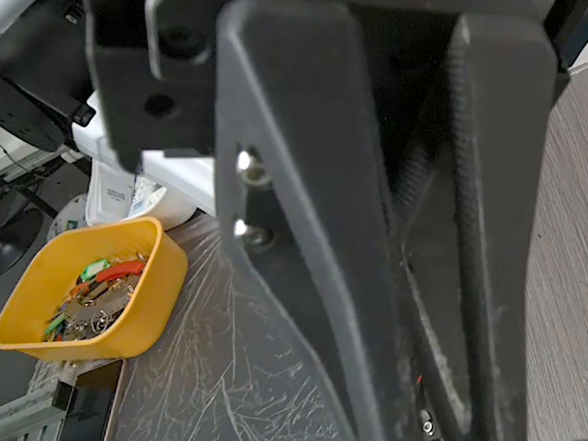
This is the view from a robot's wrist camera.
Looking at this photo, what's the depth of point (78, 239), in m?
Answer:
0.888
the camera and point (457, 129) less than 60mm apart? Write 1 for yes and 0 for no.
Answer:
0
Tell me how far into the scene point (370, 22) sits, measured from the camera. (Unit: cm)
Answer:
10.3
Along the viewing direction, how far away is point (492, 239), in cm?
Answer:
9.4
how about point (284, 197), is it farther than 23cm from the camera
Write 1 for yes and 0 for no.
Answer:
0
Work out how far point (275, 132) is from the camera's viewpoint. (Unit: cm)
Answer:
9.2
